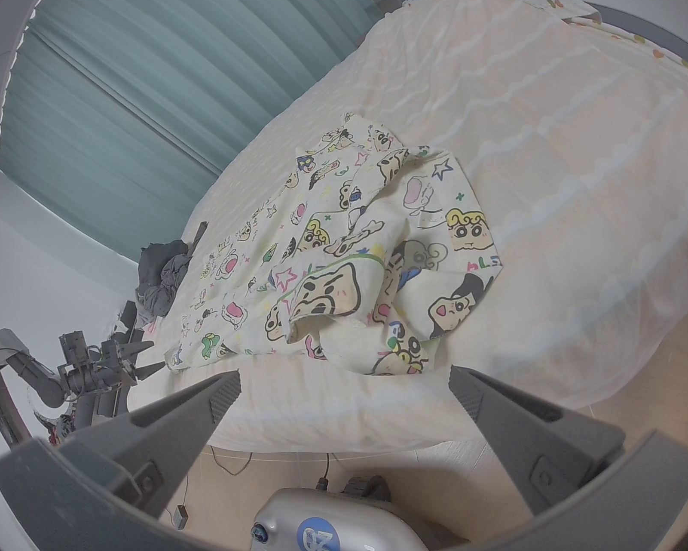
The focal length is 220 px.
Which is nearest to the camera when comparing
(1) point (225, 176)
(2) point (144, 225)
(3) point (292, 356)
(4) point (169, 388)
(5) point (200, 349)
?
(3) point (292, 356)

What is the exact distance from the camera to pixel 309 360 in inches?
7.88

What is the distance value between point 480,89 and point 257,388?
453mm

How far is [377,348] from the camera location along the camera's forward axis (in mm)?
123

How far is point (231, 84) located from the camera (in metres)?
1.056

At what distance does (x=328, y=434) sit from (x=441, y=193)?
0.243 meters

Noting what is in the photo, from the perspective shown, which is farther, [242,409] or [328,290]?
[242,409]

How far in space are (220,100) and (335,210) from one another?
5.320ft

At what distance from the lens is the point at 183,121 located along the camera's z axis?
3.779 feet

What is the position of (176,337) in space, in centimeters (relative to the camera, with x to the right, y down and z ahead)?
(-44.2, 17.1, 49.2)

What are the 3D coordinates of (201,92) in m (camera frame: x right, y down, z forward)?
(-0.960, -1.218, 1.037)

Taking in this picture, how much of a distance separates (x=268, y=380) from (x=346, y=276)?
0.581 ft

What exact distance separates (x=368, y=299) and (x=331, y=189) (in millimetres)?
210

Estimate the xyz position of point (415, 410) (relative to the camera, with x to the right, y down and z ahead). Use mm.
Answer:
(52, 98, 143)

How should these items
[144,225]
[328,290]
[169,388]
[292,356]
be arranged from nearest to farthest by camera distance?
[328,290] → [292,356] → [169,388] → [144,225]

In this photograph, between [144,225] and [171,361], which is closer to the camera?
[171,361]

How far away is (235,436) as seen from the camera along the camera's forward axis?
26.2 cm

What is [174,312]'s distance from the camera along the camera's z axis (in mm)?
600

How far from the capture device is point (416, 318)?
0.137 metres

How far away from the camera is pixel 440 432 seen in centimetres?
14.0

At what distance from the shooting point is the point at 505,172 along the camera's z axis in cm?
15.3

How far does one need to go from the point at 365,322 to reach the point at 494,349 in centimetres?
8.6

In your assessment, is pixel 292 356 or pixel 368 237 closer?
pixel 368 237
